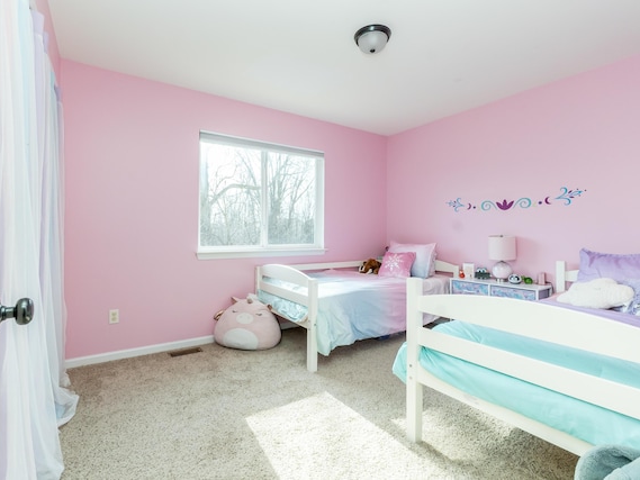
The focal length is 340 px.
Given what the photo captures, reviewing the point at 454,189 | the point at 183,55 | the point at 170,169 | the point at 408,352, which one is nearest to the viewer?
the point at 408,352

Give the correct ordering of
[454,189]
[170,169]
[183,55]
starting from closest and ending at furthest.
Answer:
[183,55]
[170,169]
[454,189]

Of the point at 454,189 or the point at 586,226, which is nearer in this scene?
the point at 586,226

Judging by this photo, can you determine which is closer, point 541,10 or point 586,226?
point 541,10

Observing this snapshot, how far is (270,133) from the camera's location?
3500 mm

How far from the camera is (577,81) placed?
2874 mm

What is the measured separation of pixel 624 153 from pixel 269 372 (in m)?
3.12

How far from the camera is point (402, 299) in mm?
3104

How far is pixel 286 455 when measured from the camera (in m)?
1.60

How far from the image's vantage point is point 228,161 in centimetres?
337

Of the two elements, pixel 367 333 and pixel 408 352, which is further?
pixel 367 333

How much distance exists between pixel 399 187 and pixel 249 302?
2430 millimetres

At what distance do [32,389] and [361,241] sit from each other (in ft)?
11.5

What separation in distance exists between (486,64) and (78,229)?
3370mm

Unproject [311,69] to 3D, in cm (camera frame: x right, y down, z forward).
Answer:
(-7, -134, 270)

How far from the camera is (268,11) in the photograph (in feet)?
6.61

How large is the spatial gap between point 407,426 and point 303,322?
113 centimetres

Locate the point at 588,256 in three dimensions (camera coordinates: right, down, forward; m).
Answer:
(1.99, 0.13, 2.62)

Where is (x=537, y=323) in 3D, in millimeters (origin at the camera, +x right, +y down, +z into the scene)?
(778, 299, 1266)

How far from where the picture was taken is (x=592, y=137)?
2.82 metres

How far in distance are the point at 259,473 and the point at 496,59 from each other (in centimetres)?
303

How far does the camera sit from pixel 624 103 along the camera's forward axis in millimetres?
2660

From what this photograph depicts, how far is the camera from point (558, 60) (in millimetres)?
2632
